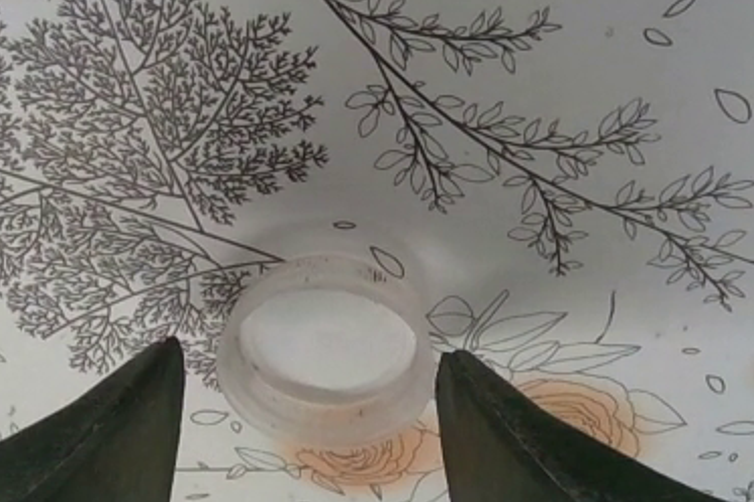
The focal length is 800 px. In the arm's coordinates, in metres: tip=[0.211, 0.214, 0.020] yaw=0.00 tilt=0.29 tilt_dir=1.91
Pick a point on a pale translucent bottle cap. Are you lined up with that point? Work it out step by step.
Pale translucent bottle cap: at (328, 339)
Spot straight below the gripper: (312, 336)
Gap right in the image ≈ 0.003 m
Gap up in the image ≈ -0.001 m
Image right, in the arm's axes = (cos(yaw), sin(yaw)) = (cos(0.00), sin(0.00)) = (1.000, 0.000)
Image up, in the arm's axes = (-sin(yaw), cos(yaw)) = (0.000, 1.000)
Move = gap right · image right + gap up · image up = 0.003 · (1.000, 0.000) + (-0.001) · (0.000, 1.000) = (0.003, -0.001) m
Goal = tip + move = (0.211, 0.214) + (0.003, -0.001) = (0.214, 0.213) m
Length of the move = √(0.003² + (-0.001)²) = 0.003 m
Lined up (within 0.02 m)? 0.003 < 0.02, so yes
